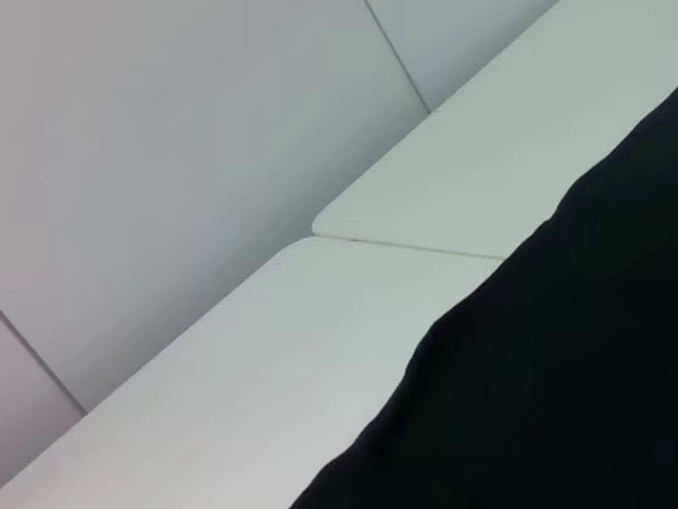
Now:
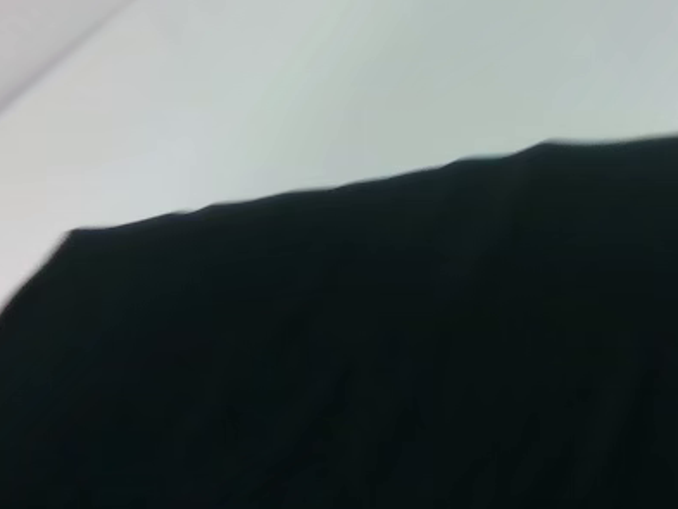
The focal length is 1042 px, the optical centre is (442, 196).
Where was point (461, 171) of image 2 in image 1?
out of view
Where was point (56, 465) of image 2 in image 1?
out of view
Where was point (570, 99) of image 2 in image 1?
out of view
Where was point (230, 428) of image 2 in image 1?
out of view
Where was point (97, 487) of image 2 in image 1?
out of view
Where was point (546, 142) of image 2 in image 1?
out of view
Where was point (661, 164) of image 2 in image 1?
out of view
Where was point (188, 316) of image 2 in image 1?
out of view
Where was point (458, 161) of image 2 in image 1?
out of view
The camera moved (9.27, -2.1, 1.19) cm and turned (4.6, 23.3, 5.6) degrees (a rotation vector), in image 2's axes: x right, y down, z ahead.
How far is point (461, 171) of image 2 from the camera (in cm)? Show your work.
Same point in image 1: out of view, so can't triangulate
Depth by eye ≈ 55.8 cm
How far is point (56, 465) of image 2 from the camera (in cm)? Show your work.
Same point in image 1: out of view, so can't triangulate
Depth by eye ≈ 47.8 cm
